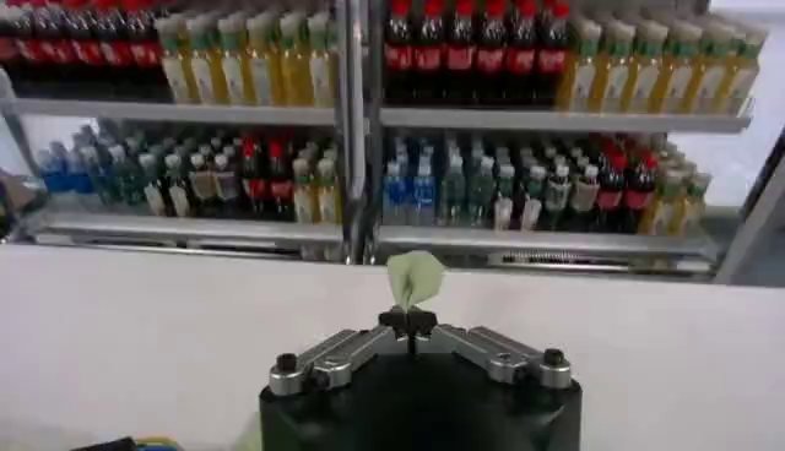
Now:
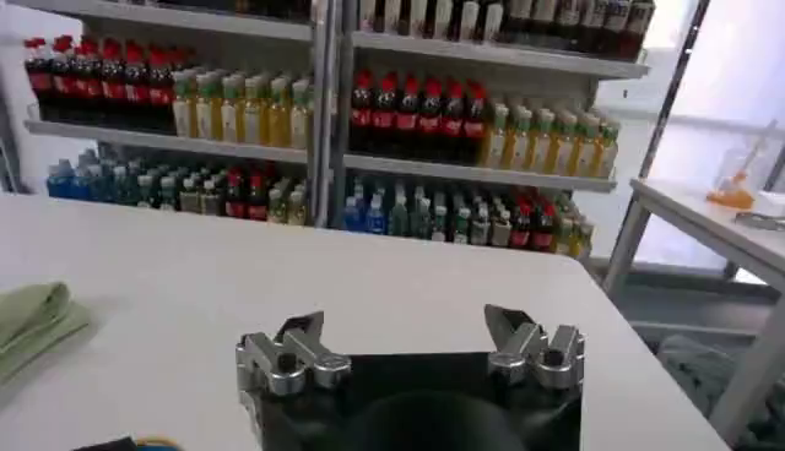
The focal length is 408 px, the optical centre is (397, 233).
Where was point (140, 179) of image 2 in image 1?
[141, 160]
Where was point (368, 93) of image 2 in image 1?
[407, 24]
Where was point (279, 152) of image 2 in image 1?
[300, 113]
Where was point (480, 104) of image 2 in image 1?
[561, 25]
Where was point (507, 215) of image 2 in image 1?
[593, 171]
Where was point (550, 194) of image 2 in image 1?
[644, 137]
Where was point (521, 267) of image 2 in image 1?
[742, 330]
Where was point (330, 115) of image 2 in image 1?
[360, 59]
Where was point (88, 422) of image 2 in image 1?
out of view
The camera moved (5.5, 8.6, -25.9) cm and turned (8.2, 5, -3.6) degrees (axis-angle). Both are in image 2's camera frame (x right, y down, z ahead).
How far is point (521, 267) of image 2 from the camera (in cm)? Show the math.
Same point in image 1: (742, 330)
Lens distortion: small
Without the rotation = (742, 330) rotated by (-8.2, -5, 3.6) degrees = (691, 406)
Shift in x = 691 - 521 = 170 px
Pixels from centre = 691 - 397 = 294 px
Depth = (focal length * move right - pixels from centre * move ahead) / shift = (408 * 5.5 - 294 * (-25.9)) / 170 = (2244 - (-7614.6)) / 170 = 9858.6 / 170 = 58.0 cm
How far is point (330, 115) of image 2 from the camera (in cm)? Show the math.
Same point in image 1: (360, 59)
Lens distortion: small
Without the rotation = (360, 59) rotated by (-8.2, -5, 3.6) degrees = (335, 120)
Shift in x = 335 - 330 = 5 px, too small to triangulate
Depth by eye: about 117.0 cm
